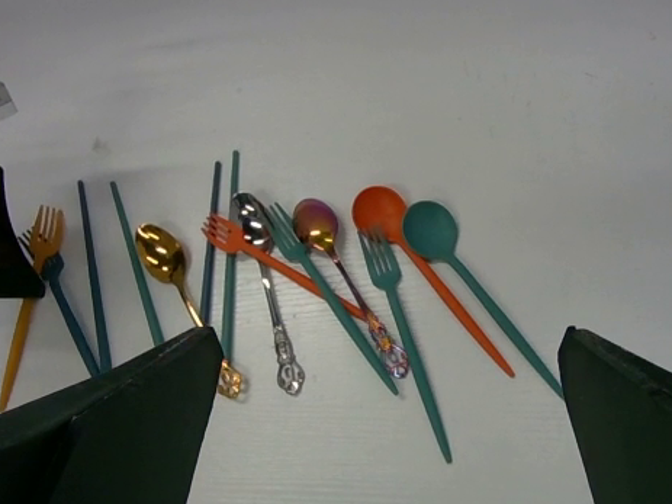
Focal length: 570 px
**Question:** Sliding the teal spoon seen at (430, 227) straight sideways in the image until it meets the silver spoon seen at (256, 234), which direction would it travel: right or left?
**Answer:** Left

**Question:** With x set to the silver spoon seen at (256, 234)'s center column, would img[:, :x] contain the orange spoon seen at (379, 208)'s center?
**Answer:** No

**Question:** To push the gold spoon seen at (160, 252) away from the teal spoon seen at (430, 227), which side of the gold spoon seen at (160, 252) does my hand go on, right or left, from the camera's view?
**Answer:** Right

**Question:** Excluding the object nearer the right edge of the view, which one remains, the gold spoon seen at (160, 252) or the orange spoon seen at (379, 208)?
**Answer:** The gold spoon

